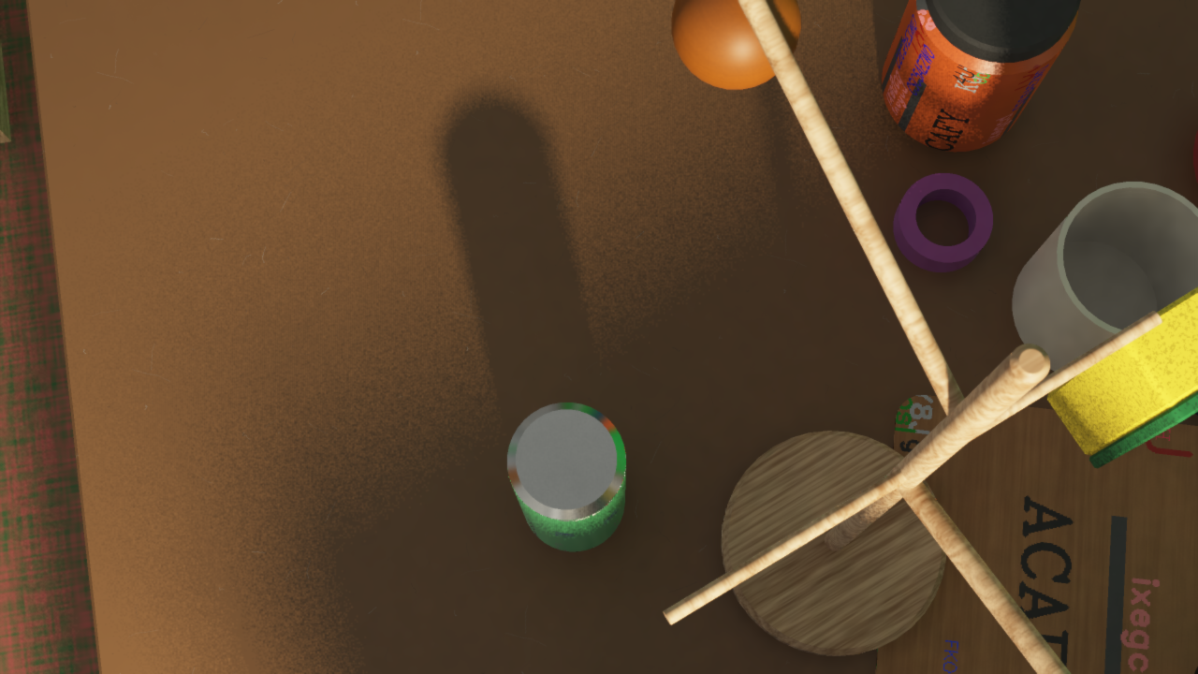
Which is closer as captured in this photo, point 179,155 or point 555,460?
point 555,460

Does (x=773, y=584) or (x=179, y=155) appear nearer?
(x=773, y=584)

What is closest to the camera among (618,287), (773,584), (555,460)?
(555,460)

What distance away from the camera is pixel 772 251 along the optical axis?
0.886 meters

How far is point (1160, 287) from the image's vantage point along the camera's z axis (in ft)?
2.838

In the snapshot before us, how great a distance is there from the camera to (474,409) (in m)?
0.867

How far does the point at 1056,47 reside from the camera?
31.07 inches

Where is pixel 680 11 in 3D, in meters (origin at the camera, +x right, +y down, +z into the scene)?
(0.026, -0.101, 0.511)

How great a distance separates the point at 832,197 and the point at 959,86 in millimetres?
108

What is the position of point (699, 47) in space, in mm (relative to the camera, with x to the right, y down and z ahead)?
(31, -90, 507)

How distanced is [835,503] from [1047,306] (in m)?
0.145

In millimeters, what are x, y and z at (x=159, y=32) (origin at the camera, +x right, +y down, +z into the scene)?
(-247, -171, 920)

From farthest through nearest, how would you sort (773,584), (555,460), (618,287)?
(618,287) → (773,584) → (555,460)

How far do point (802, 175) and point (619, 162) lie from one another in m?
0.101

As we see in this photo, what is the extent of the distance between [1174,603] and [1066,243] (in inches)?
7.71

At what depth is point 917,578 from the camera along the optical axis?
2.714ft

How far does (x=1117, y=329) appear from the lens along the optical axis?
779 mm

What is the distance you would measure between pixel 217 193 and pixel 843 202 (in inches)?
19.17

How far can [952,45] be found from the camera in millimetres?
788

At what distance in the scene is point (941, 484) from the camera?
2.797 ft

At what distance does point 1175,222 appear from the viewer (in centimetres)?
81.4

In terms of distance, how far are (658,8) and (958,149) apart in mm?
184

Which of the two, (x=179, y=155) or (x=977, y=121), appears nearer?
(x=977, y=121)
